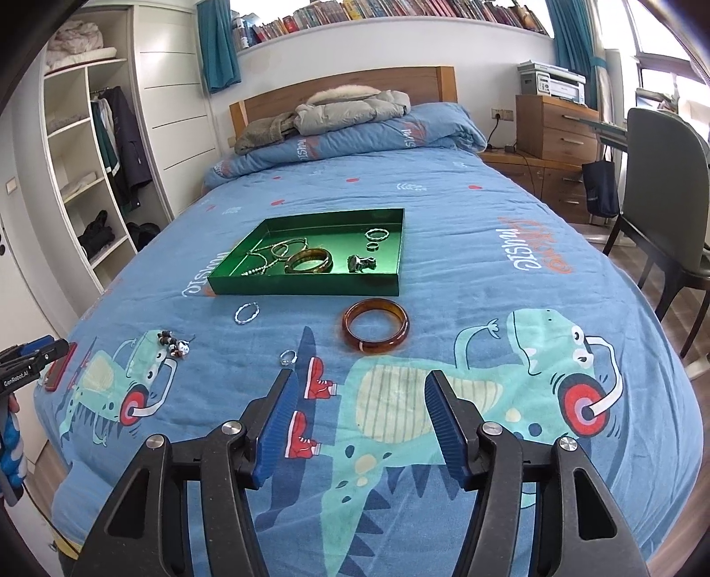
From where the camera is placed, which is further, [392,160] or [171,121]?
[171,121]

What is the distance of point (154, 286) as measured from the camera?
19.39 inches

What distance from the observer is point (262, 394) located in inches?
10.18

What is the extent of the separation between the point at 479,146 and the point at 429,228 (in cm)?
109.1

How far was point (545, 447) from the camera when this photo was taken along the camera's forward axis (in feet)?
0.214

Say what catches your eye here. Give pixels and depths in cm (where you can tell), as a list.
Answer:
- shallow green rectangular tray [306, 284]: 35.9 cm
- translucent amber bangle [375, 332]
- small silver ring [289, 357]
- twisted silver hoop [246, 313]
- grey chair [666, 187]

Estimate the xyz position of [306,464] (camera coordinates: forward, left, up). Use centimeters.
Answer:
(20.1, 4.7, -13.7)

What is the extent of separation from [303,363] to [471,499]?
0.211m

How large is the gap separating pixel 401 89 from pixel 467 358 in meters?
1.793

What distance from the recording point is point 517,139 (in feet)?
4.811

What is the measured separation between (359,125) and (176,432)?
1.424 m

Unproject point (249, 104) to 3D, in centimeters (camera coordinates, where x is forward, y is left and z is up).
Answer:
(144.6, 79.7, 141.1)

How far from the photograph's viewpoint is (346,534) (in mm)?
157

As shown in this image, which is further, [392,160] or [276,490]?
[392,160]

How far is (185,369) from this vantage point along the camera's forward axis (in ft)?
0.987

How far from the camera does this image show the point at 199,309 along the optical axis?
388 mm

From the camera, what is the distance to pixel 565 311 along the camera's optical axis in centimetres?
27.2

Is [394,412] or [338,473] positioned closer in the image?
[338,473]
